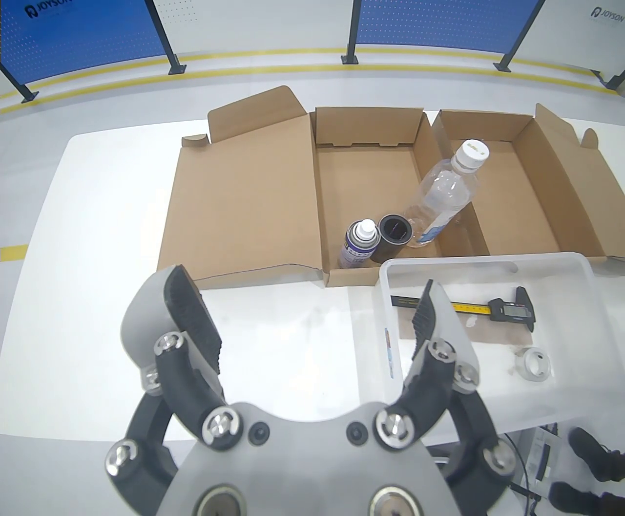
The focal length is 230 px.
Q: Going straight to the spray can located at column 363, row 233 from the white cap located at column 471, row 155, does the wrist move toward the image's right or left side? Return JSON.
A: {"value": "left"}
Q: If the image is given a quarter turn clockwise, would the spray can located at column 363, row 233 end up above or below the white cap located at column 471, row 155? Return JSON.
A: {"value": "above"}
